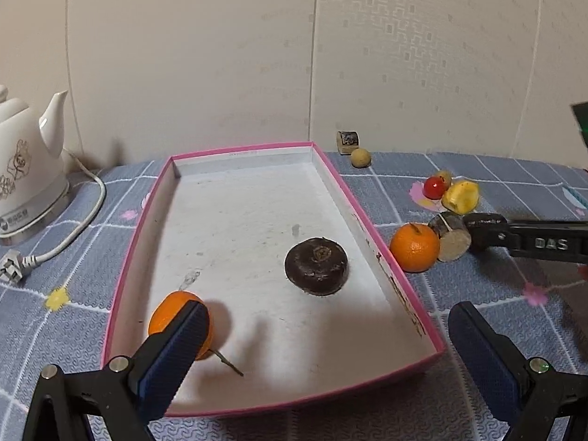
If the dark round fruit at (317,266) stays put, which way does the yellow fruit at (460,196) go to reach it, right or left? left
Moving the dark round fruit at (317,266) horizontally to reach the pink-rimmed white box at (417,315): right or left? right
Relative to the photo, should the dark round fruit at (317,266) be pushed down or up so it arrives at the red tomato at (433,187)? up
Is the dark round fruit at (317,266) too wide to fit between the fingers when they open to 30 millimeters? Return a boolean. true
In terms of the image's left and right, which way does the red tomato at (433,187) go to reach the dark round fruit at (317,266)? left
